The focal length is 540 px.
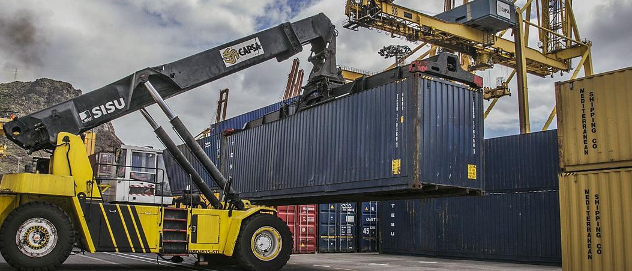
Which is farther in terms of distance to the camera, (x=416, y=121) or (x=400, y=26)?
(x=400, y=26)

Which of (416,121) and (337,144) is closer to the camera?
(416,121)

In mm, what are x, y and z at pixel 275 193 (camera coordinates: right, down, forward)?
(-1115, 1586, 14795)

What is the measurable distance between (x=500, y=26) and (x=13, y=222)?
22329 mm

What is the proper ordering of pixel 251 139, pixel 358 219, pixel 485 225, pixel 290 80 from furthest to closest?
pixel 290 80 > pixel 358 219 > pixel 485 225 > pixel 251 139

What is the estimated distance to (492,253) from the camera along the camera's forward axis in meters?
20.1

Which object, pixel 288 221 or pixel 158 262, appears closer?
pixel 158 262

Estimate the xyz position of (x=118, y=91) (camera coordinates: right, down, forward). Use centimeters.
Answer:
(-431, -97, 1169)

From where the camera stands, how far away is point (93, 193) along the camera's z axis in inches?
428

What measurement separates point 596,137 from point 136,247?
10.4 metres

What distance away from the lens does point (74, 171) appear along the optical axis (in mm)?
10776

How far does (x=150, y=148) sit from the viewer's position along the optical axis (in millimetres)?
11981

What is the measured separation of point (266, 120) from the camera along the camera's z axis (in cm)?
1645

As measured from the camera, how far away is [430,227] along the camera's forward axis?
22.5 m

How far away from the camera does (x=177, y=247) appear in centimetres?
1131

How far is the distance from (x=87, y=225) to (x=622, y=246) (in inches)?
439

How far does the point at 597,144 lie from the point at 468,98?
3192 millimetres

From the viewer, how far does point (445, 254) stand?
21819mm

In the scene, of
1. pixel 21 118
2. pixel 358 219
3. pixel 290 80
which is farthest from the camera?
pixel 290 80

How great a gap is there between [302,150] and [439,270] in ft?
17.0

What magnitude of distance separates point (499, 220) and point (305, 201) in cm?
871

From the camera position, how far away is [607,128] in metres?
12.6

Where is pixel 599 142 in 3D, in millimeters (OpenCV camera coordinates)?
(6397, 162, 12597)
